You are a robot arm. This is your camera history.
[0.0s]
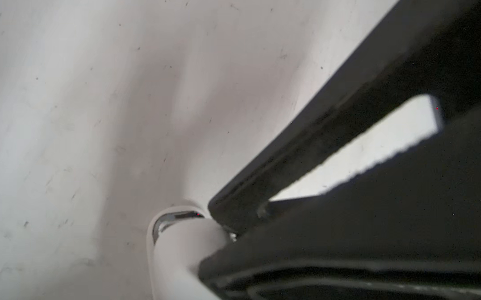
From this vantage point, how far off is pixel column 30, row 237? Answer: 10.6 centimetres, roughly.
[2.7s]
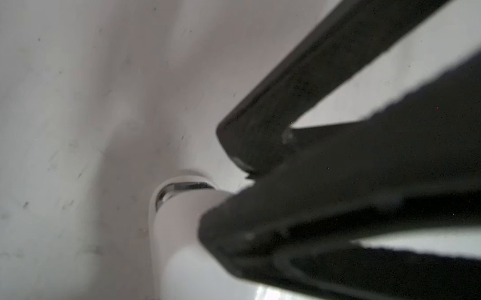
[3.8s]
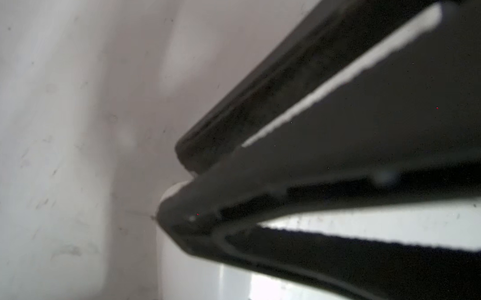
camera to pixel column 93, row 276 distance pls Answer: The depth is 9.5 centimetres.
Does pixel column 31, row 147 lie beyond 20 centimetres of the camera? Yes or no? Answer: No
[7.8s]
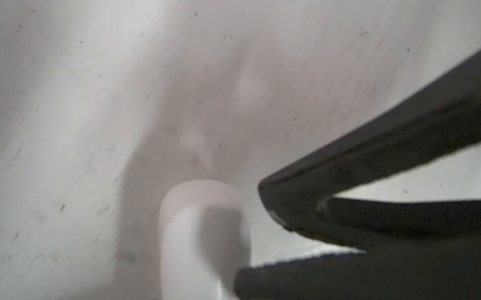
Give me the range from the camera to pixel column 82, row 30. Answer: Roughly 10.4 centimetres.
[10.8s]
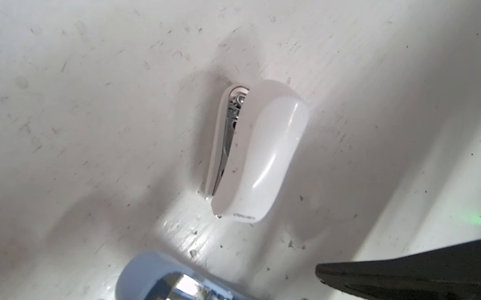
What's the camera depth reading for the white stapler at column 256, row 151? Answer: Somewhere near 12.3 centimetres.
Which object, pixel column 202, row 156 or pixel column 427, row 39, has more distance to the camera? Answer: Pixel column 427, row 39 is further away.
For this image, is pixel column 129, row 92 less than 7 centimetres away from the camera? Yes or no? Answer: No
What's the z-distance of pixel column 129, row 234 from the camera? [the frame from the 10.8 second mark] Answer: I'd estimate 12.9 centimetres.
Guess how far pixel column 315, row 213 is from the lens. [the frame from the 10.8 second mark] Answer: That's 18.7 centimetres.
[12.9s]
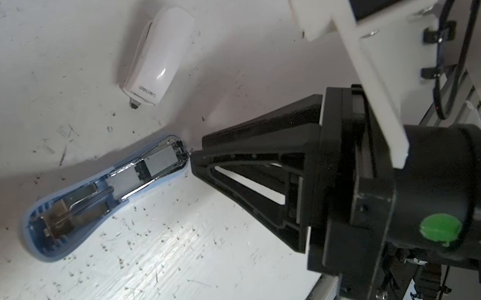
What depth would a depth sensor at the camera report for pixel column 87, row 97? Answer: Looks like 17.6 centimetres.
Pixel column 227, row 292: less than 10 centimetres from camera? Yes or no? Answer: No
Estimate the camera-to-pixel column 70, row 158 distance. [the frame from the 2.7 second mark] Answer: It's about 10.0 centimetres away.
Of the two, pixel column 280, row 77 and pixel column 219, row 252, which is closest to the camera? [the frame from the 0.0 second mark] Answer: That would be pixel column 219, row 252.
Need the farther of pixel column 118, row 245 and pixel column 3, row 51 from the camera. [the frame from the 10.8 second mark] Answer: I think pixel column 118, row 245.
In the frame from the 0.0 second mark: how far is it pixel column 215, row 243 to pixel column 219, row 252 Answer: Approximately 1.8 centimetres.
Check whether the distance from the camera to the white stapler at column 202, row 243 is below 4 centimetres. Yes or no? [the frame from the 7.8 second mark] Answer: No
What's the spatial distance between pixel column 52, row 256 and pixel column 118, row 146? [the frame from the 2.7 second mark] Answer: Close to 4.0 centimetres.
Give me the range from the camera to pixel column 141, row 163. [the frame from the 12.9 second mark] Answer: Close to 18.2 centimetres.
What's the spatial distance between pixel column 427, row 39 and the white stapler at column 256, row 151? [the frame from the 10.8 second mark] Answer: Roughly 18.5 centimetres in a straight line.
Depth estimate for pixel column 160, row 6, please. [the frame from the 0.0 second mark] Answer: Approximately 14.4 centimetres.
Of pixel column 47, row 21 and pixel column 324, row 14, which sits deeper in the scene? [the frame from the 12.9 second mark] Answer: The more distant is pixel column 47, row 21.
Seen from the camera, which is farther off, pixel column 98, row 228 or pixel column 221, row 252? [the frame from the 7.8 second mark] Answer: The farther one is pixel column 98, row 228.
